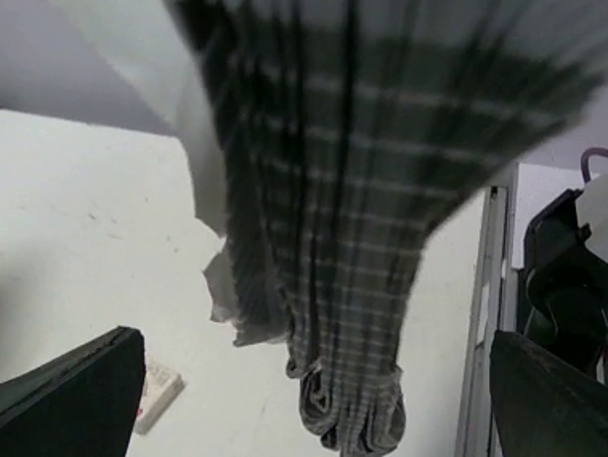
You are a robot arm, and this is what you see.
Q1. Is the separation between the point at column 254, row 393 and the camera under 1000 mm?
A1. Yep.

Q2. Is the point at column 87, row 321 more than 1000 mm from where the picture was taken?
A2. Nope.

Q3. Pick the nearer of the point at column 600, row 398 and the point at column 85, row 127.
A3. The point at column 600, row 398.

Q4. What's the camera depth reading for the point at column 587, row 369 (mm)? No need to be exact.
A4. About 496 mm.

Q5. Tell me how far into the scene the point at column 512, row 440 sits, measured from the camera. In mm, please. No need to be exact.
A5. About 124 mm.

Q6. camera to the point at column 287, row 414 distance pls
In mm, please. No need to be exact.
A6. About 499 mm.

